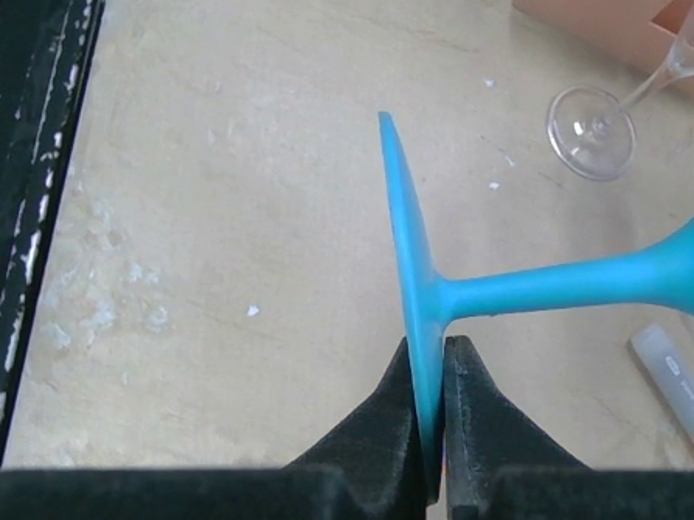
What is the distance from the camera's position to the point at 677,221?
44.0 cm

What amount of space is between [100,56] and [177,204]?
0.292 feet

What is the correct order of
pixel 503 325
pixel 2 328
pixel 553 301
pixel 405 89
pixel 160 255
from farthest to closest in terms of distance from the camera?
pixel 405 89 > pixel 503 325 > pixel 160 255 > pixel 2 328 > pixel 553 301

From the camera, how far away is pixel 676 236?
12.6 cm

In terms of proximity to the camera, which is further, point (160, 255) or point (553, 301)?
point (160, 255)

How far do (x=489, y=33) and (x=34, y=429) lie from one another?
34.8 cm

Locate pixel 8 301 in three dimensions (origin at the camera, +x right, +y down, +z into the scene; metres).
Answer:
(-0.152, 0.019, 0.329)

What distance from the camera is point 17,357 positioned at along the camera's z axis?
325mm

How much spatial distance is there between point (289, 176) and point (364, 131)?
5.4 centimetres

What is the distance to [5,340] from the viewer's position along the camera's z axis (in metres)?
0.32

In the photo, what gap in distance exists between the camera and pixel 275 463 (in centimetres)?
33.7

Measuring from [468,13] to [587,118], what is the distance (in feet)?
0.35

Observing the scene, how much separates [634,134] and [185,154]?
0.968 feet

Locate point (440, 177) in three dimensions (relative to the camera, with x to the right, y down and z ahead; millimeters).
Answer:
(57, -49, 404)

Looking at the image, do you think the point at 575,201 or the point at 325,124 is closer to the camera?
the point at 325,124

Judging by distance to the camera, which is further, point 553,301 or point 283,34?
point 283,34

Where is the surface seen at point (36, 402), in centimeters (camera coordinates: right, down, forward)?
(-13.8, 6.4, 32.3)

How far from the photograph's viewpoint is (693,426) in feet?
1.26

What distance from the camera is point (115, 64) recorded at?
0.38 metres

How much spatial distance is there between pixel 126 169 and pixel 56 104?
45 millimetres

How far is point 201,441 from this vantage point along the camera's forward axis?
333 millimetres

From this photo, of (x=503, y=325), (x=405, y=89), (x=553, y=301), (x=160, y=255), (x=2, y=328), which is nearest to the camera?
(x=553, y=301)

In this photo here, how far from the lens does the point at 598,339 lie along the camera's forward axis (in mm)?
399
